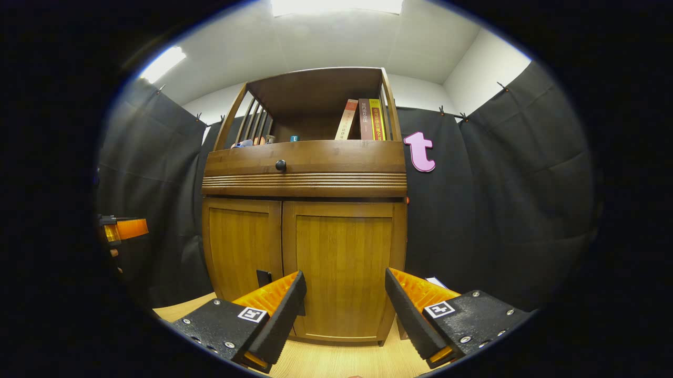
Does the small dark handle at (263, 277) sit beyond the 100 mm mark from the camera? Yes
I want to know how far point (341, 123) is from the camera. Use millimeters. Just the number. 557
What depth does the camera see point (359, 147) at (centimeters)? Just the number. 37.1
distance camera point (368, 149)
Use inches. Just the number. 14.5
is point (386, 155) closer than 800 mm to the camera Yes
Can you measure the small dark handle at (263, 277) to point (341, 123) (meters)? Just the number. 0.596
